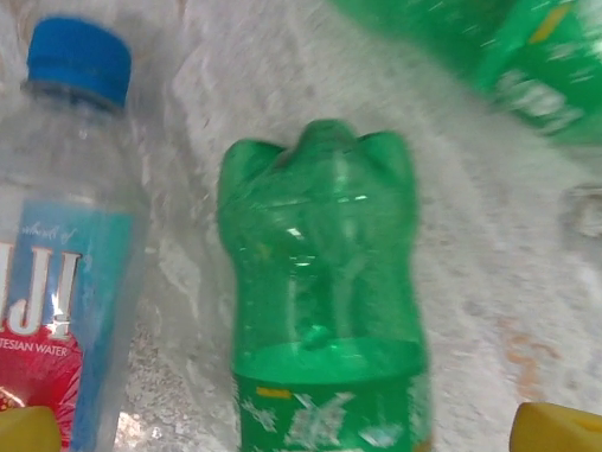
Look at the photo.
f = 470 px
If a spotlight crossed the photo starting at the left edge, would it light the blue cap seen at [74, 53] before or after lighting the centre?
before
One statement says the blue cap seen at [74, 53] is right of the image centre; another says it is left. Which should be rejected, the second or the first?
the first
